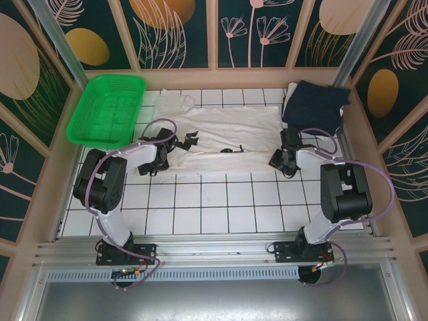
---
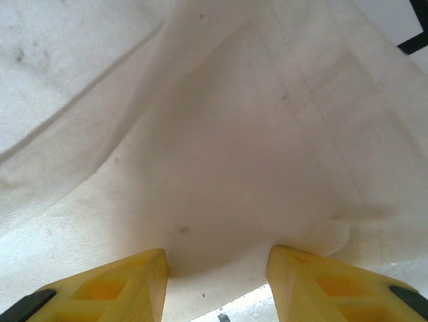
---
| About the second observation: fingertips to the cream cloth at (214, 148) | 1.6 inches |
